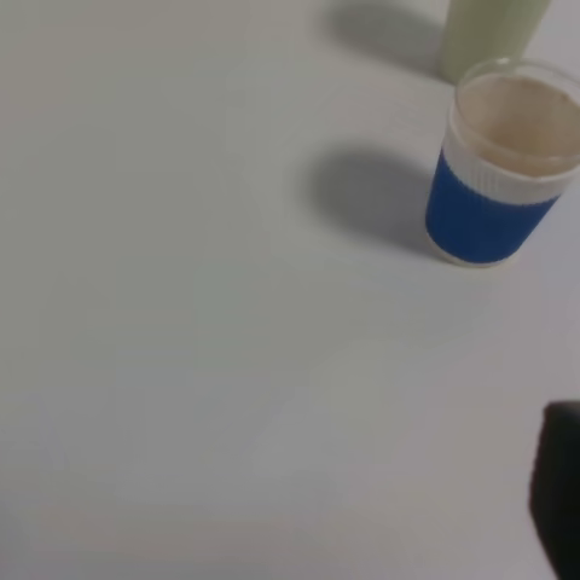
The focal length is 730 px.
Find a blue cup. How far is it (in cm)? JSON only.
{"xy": [509, 162], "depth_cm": 33.7}
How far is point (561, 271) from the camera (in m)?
0.412
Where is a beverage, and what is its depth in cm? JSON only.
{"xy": [485, 29], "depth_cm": 45.7}
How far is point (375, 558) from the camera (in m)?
0.327
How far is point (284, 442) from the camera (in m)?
0.357
